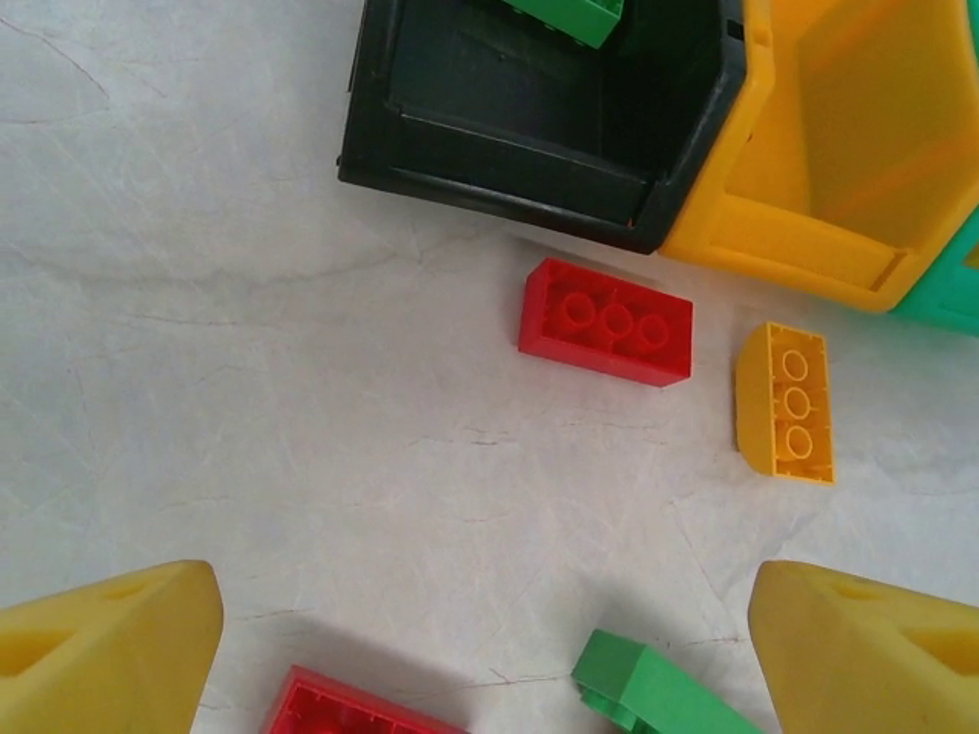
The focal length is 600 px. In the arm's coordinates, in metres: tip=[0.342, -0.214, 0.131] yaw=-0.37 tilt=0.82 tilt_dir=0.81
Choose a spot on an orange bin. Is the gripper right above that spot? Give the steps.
Orange bin: pixel (837, 182)
Where the gripper would land: (354, 573)
Gap right in the picture ~ 0.219 m
Gap up in the picture ~ 0.175 m
Picture right, in the arm's axes = (cos(yaw), sin(yaw)) = (cos(-0.37), sin(-0.37)) = (0.932, -0.362)
Picture up, in the arm's axes = (-sin(yaw), cos(yaw)) = (0.362, 0.932)
Move = gap right * picture right + gap up * picture up = 0.219 * (0.932, -0.362) + 0.175 * (0.362, 0.932) = (0.267, 0.084) m
New position = tip + move = (0.342, -0.214) + (0.267, 0.084) = (0.609, -0.130) m
Distance to move = sqrt(0.267**2 + 0.084**2) = 0.280 m
Lined up (within 0.02 m)? 0.280 >= 0.02, so no
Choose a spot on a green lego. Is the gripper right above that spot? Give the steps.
Green lego: pixel (630, 684)
Where the gripper would land: (354, 573)
Gap right in the picture ~ 0.079 m
Gap up in the picture ~ -0.034 m
Picture right, in the arm's axes = (cos(yaw), sin(yaw)) = (cos(-0.37), sin(-0.37)) = (0.932, -0.362)
Picture up, in the arm's axes = (-sin(yaw), cos(yaw)) = (0.362, 0.932)
Move = gap right * picture right + gap up * picture up = 0.079 * (0.932, -0.362) + (-0.034) * (0.362, 0.932) = (0.061, -0.060) m
New position = tip + move = (0.342, -0.214) + (0.061, -0.060) = (0.403, -0.274) m
Distance to move = sqrt(0.061**2 + (-0.060)**2) = 0.086 m
Lined up (within 0.02 m)? 0.086 >= 0.02, so no
